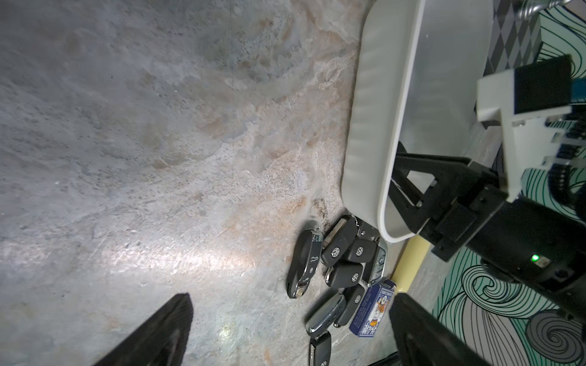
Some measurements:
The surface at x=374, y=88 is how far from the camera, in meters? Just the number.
0.19
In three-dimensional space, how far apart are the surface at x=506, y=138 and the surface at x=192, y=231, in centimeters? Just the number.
25
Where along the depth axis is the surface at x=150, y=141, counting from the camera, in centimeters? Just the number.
13
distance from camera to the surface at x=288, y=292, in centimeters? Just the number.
23
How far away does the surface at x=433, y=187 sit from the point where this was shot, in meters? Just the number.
0.18
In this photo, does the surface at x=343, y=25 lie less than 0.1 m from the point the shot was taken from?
Nope.
